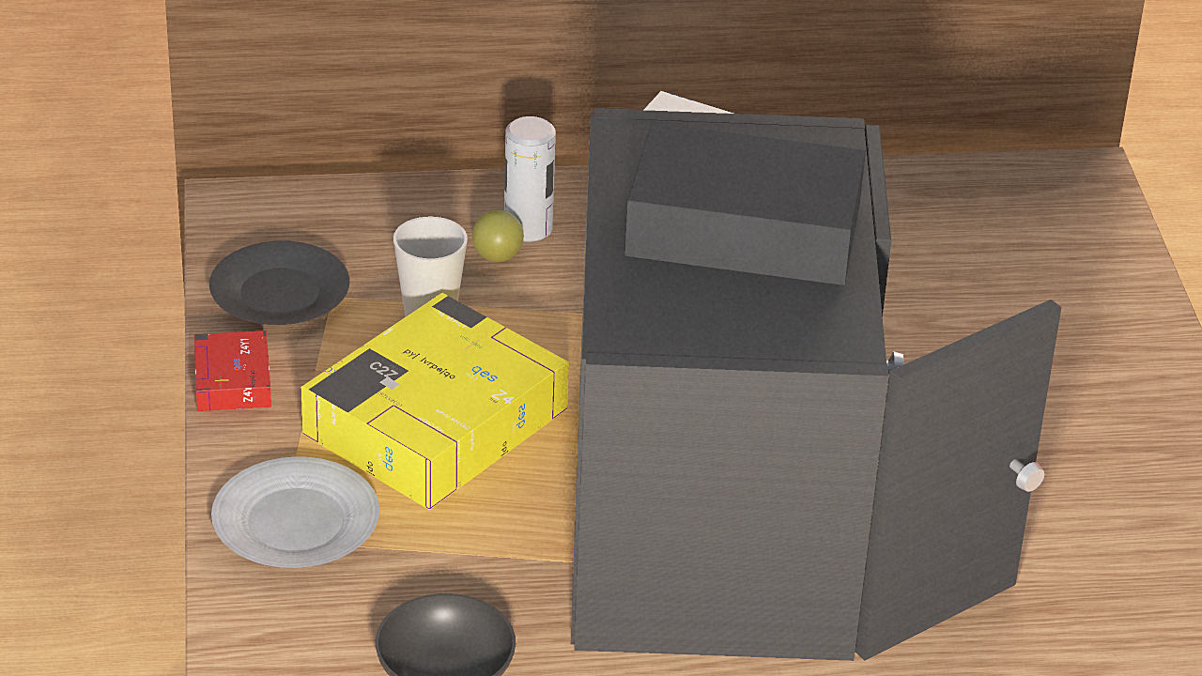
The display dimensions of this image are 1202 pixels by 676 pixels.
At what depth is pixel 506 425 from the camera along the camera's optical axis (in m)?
2.906

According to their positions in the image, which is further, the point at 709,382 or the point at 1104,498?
the point at 1104,498

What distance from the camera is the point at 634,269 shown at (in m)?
2.616

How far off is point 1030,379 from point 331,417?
69.9 centimetres

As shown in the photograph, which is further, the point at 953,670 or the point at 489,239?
the point at 489,239

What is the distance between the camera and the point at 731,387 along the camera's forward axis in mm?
2520

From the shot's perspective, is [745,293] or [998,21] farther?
[998,21]

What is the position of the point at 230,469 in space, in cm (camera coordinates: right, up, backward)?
(-36.2, -12.9, -289.7)

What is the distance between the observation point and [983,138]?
3.419 metres

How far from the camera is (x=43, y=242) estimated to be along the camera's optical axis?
448.5cm

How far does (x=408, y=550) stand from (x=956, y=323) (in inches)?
26.50

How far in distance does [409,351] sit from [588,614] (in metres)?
0.398

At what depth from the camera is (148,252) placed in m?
4.476

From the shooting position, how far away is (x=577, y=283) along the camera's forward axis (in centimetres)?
315.5

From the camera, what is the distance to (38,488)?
4044 millimetres

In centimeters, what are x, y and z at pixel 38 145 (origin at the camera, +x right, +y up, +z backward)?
(-88.9, 30.5, -468.7)

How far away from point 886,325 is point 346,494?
0.625m
